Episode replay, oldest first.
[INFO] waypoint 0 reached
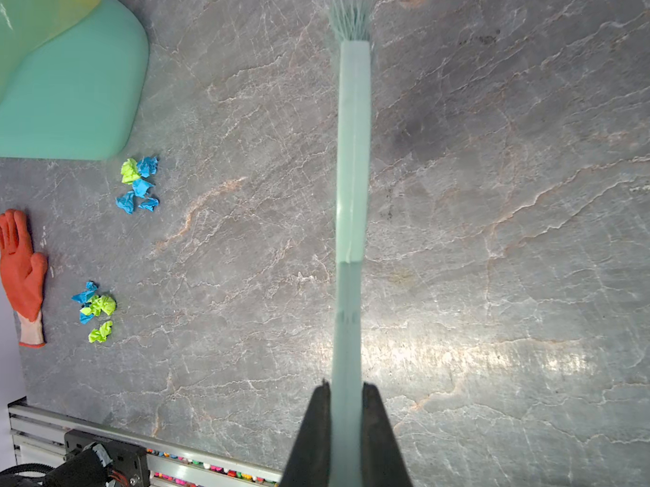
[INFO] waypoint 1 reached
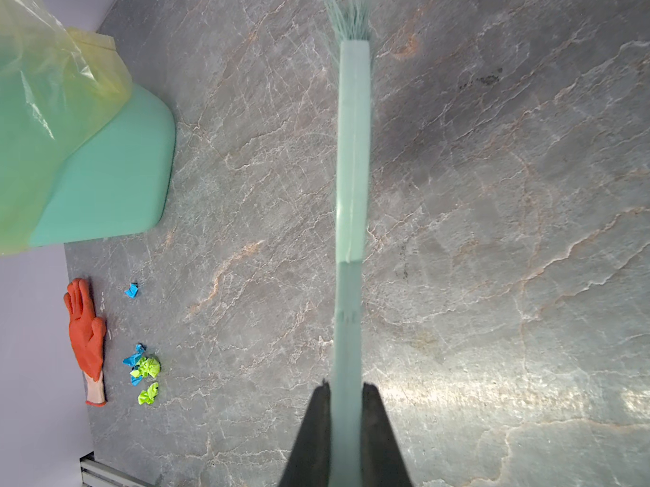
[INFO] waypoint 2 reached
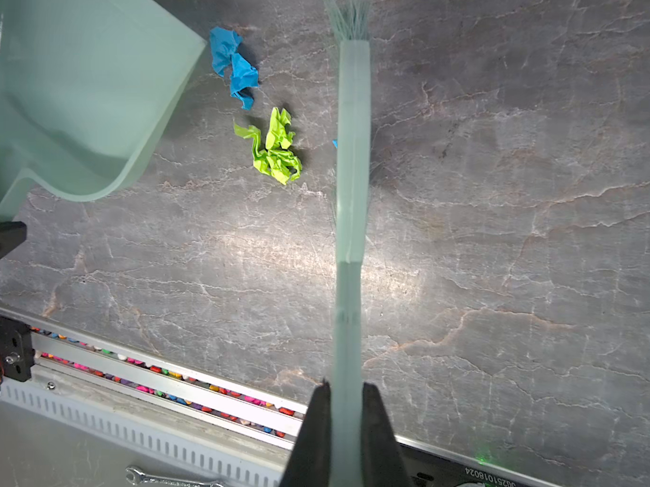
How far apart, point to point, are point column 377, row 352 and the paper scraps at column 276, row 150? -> 0.183 m
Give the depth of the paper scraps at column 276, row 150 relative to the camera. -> 0.248 m
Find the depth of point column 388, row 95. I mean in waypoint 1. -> 0.246 m
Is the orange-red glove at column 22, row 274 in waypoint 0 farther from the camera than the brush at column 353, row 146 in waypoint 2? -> yes
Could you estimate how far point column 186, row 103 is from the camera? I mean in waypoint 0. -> 0.370 m
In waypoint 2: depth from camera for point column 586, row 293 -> 0.228 m
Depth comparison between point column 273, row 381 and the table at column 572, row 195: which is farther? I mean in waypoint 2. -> point column 273, row 381
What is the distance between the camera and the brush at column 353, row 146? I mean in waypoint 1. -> 0.095 m
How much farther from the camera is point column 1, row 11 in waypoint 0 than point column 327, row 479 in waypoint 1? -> 0.188 m
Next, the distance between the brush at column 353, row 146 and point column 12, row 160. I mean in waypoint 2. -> 0.235 m
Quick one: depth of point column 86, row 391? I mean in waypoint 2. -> 0.395 m
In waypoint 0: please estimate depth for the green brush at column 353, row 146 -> 0.096 m
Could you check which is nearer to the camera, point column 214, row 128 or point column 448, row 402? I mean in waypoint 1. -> point column 448, row 402
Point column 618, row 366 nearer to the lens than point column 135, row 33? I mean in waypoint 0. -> yes
